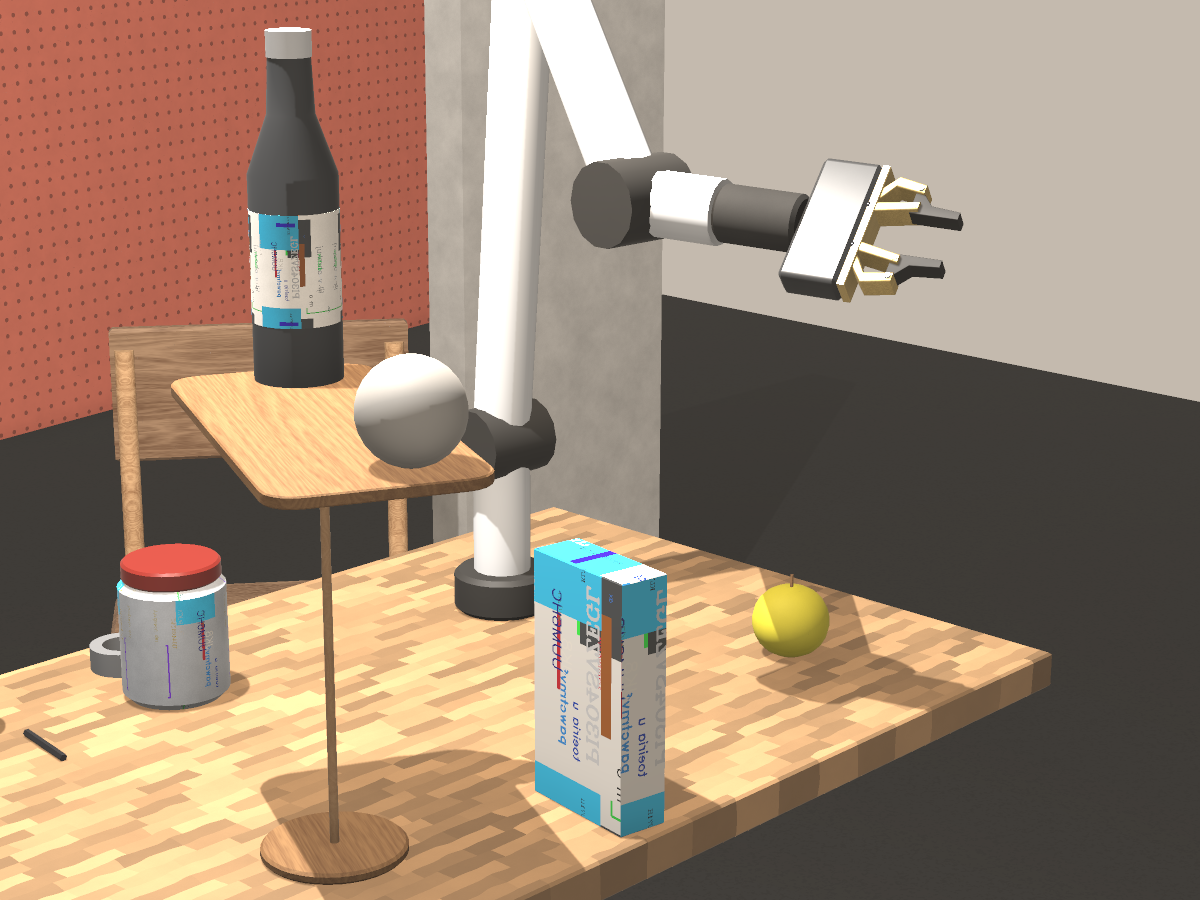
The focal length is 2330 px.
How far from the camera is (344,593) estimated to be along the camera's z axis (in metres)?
2.025

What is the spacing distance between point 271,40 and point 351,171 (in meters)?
5.295

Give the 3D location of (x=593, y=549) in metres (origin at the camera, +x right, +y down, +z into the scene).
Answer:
(-0.004, 0.067, 1.577)

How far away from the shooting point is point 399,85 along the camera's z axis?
22.446 ft

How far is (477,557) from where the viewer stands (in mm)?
1970

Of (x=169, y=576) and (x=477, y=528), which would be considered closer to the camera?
(x=169, y=576)

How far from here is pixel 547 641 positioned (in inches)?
62.41

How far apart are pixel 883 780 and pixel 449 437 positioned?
2651 mm

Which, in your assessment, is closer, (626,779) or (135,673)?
(626,779)

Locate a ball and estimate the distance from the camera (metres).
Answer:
(411, 411), 1.320 metres

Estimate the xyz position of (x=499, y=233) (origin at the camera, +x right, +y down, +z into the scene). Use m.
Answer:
(-0.081, -0.174, 1.874)

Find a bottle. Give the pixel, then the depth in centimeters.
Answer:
(294, 228), 150.8 centimeters

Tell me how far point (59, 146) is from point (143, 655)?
4311 millimetres

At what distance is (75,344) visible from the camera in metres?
5.994

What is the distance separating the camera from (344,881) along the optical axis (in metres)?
1.488

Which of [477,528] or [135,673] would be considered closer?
[135,673]

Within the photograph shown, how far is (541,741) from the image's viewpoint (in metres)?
1.612

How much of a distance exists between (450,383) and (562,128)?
244.7cm

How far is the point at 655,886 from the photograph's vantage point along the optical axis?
3492 mm
